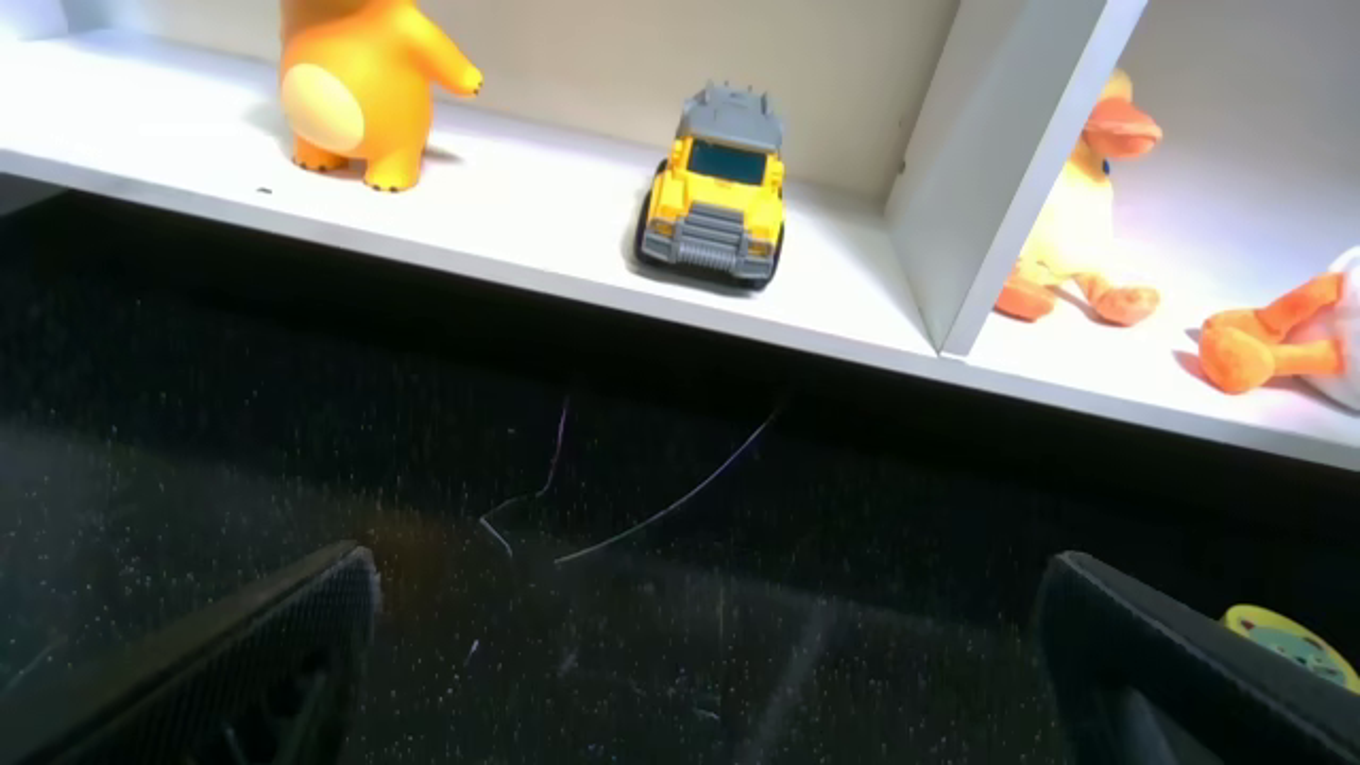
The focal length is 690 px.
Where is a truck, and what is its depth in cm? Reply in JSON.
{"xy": [710, 222], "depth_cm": 27.0}
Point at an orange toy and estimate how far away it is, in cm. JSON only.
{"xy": [366, 56], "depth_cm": 28.7}
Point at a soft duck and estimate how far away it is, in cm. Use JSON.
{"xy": [1069, 245], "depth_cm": 33.7}
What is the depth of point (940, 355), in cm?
28.6
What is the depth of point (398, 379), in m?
0.357
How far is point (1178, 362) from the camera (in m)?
0.324
